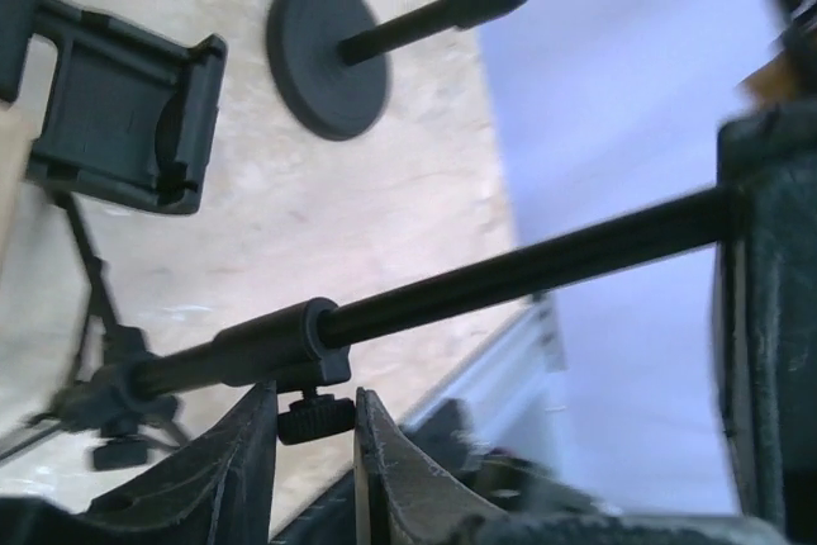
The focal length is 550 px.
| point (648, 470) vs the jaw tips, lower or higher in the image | lower |
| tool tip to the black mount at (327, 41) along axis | 296 millimeters |
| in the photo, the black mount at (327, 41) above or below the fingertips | above |
